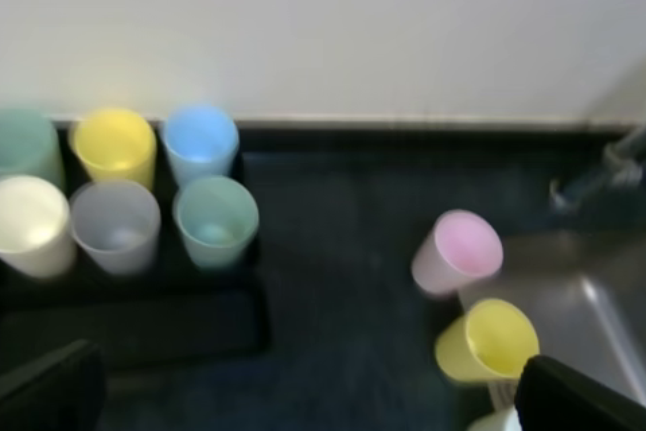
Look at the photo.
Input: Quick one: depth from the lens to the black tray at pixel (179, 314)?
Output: 45 centimeters from the camera.
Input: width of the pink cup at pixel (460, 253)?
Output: I'd estimate 10 centimeters.
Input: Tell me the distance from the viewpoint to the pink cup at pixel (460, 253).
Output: About 49 centimeters from the camera.
